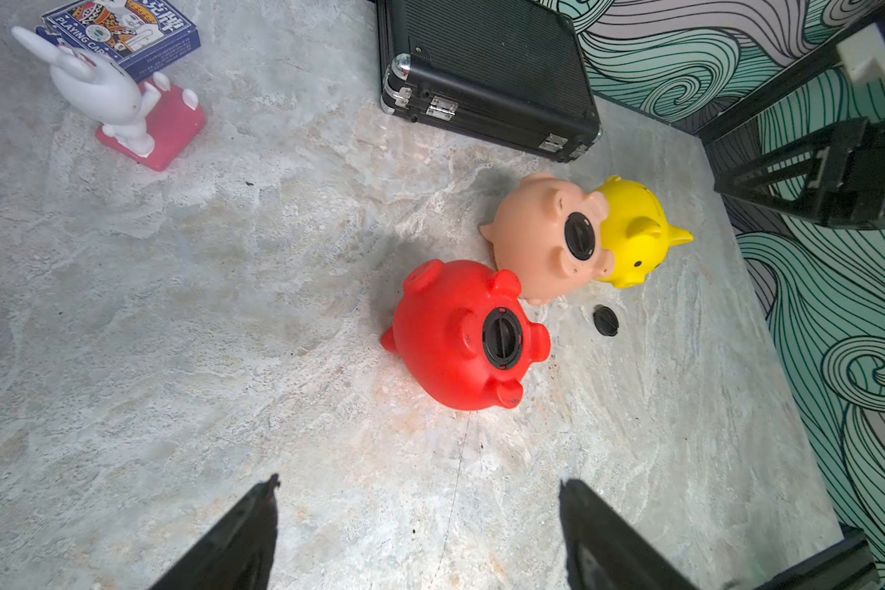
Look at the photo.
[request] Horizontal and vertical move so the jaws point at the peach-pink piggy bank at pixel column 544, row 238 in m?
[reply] Just 0.117 m right and 0.000 m up.
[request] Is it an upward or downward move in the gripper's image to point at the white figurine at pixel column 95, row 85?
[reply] Up, in the image.
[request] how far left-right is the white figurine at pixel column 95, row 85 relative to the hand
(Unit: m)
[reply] Looks like 0.198 m left.
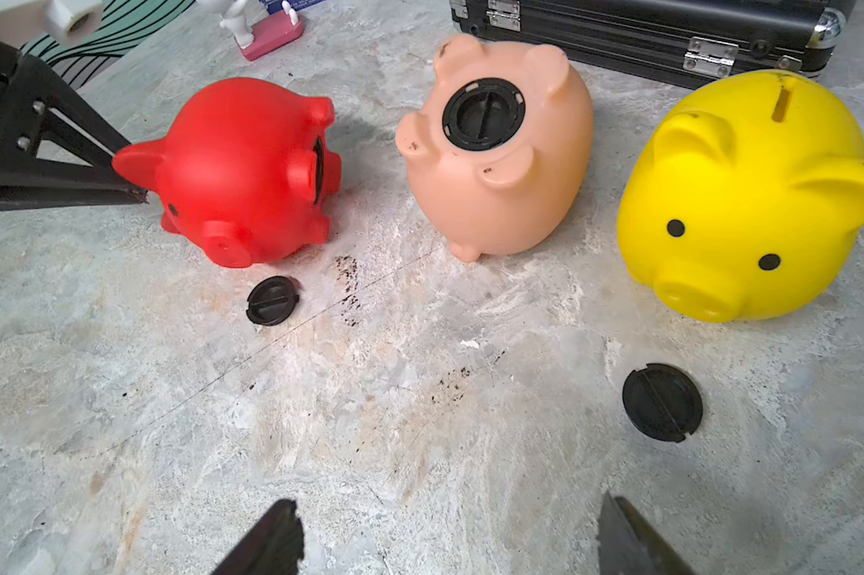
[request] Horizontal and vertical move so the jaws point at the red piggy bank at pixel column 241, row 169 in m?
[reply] Just 0.115 m left and 0.024 m up.
